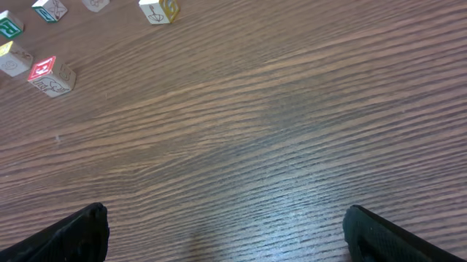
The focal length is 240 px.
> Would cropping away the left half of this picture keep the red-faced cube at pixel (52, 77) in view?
no
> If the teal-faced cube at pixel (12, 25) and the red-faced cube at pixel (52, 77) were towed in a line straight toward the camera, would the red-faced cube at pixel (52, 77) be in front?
yes
